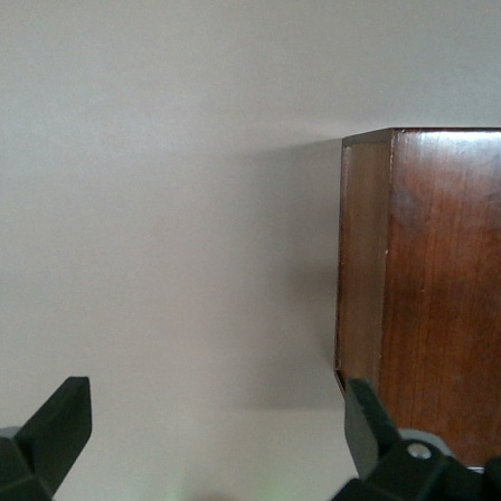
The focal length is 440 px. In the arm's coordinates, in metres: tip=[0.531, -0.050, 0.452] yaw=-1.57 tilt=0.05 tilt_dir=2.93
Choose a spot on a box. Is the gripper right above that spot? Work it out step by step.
Box: pixel (488, 289)
Where the gripper would land: (241, 235)
Offset right in the image ≈ 0.239 m
Offset up in the image ≈ -0.025 m
Image right, in the arm's axes = (cos(yaw), sin(yaw)) = (cos(-1.57), sin(-1.57)) = (0.001, -1.000)
Image up, in the arm's axes = (-sin(yaw), cos(yaw)) = (1.000, 0.001)
Move = offset right * image right + offset up * image up = 0.239 * (0.001, -1.000) + (-0.025) * (1.000, 0.001) = (-0.025, -0.239) m
New position = tip + move = (0.531, -0.050) + (-0.025, -0.239) = (0.506, -0.289) m
Length of the move = sqrt((-0.025)^2 + (-0.239)^2) = 0.240 m
Lined up (within 0.02 m)? 0.240 >= 0.02, so no
